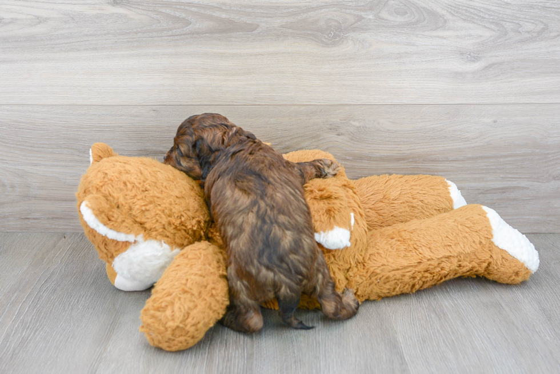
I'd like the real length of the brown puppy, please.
29.5 centimetres

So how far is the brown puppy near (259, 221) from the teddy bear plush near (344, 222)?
12.1 centimetres

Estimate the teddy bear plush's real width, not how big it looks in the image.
20.4 centimetres

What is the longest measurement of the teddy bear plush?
60.1 centimetres

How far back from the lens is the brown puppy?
64.4 centimetres

